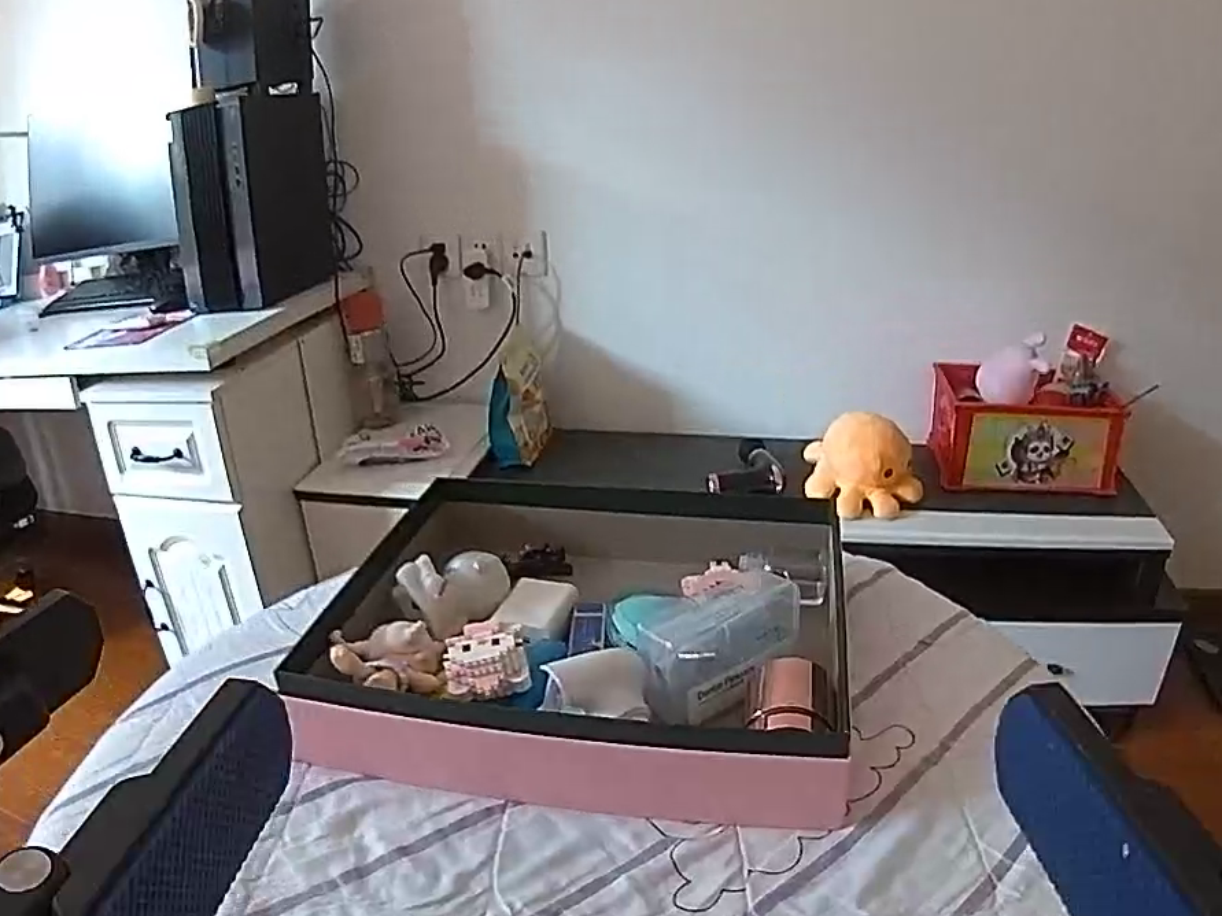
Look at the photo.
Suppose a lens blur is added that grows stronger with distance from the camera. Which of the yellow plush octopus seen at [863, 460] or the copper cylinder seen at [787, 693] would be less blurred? the copper cylinder
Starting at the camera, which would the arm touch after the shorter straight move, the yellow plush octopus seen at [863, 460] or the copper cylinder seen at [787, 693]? the copper cylinder
